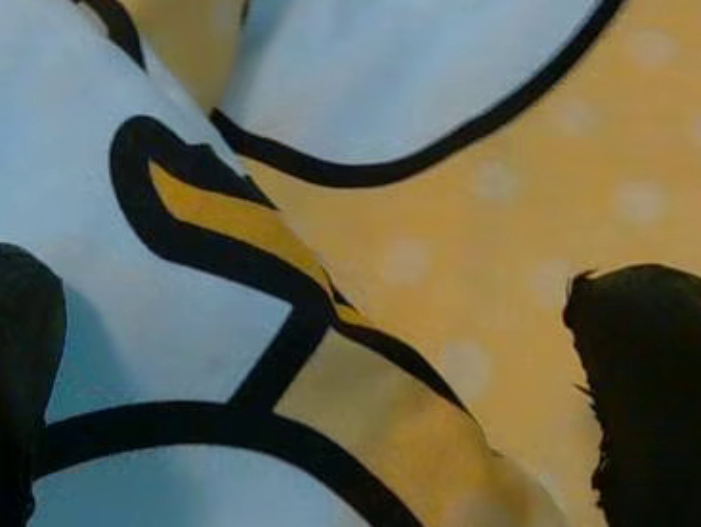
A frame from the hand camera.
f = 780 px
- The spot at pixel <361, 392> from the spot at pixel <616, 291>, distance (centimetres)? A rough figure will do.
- That's roughly 4 cm.
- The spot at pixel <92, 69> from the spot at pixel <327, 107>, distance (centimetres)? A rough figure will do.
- That's roughly 7 cm.
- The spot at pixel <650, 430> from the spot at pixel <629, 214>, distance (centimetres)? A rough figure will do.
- That's roughly 10 cm.
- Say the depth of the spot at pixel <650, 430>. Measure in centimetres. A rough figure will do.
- I'd estimate 9 cm.
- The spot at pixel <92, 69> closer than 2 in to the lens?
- no
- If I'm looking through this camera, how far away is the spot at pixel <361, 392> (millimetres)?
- Roughly 121 mm.
